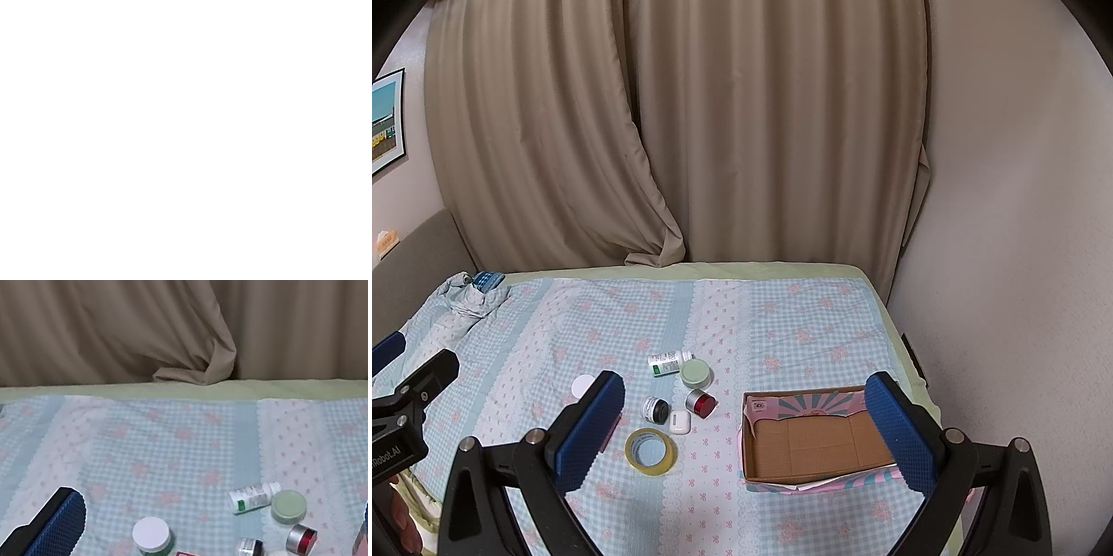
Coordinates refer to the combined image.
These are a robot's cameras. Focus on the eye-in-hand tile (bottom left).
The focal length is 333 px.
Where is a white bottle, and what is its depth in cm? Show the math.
Pixel: (254, 497)
Endpoints: (231, 503), (277, 493)
Size in the image = √((277 - 231)² + (503 - 493)²) = 47 px
Real size ≈ 9.6 cm
Distance from the camera = focal length · real size / size in the image = 333 · 9.6 / 47 = 68.0 cm
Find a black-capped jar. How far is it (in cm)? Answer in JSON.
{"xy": [249, 552], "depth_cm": 53.6}
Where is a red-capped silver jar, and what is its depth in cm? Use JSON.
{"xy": [301, 538], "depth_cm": 55.2}
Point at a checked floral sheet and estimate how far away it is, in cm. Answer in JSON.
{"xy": [172, 445], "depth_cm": 84.4}
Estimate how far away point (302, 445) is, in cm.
81.3
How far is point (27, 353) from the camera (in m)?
1.11
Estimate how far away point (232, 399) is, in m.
1.01
